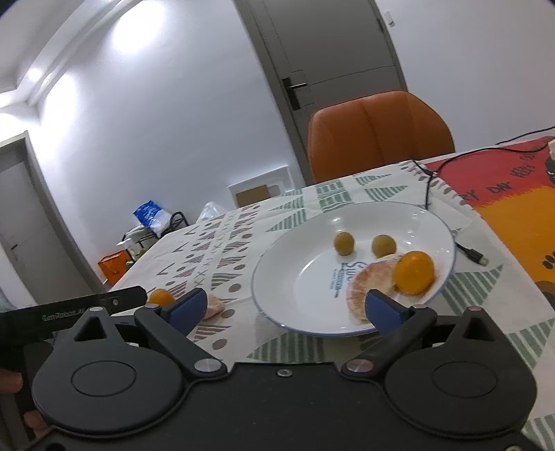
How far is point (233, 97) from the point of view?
1563 millimetres

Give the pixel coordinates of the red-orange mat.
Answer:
(513,194)

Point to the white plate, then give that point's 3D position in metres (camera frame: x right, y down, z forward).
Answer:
(301, 273), at (0.020, 0.051, 0.295)

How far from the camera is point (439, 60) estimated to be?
2.878 feet

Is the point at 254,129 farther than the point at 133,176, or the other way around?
the point at 133,176

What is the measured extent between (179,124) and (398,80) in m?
1.557

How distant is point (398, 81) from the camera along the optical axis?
1.390 m

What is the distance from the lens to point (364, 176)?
51.9cm

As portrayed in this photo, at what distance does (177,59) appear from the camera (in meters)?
1.440

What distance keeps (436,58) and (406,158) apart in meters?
0.712

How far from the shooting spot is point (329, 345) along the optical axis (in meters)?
0.202

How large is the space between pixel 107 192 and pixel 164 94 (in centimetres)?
105.2

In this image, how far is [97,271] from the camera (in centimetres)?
227.8

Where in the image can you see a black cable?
[427,194]

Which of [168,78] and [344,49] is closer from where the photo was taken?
[344,49]

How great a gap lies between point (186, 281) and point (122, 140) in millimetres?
1978

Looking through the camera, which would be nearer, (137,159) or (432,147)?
(432,147)

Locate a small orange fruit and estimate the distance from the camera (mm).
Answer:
[414, 272], 193 mm

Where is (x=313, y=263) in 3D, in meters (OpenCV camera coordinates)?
(0.034, 0.041, 0.307)

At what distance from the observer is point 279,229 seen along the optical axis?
16.95 inches

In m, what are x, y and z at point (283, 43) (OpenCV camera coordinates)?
(-0.004, -1.203, 1.364)
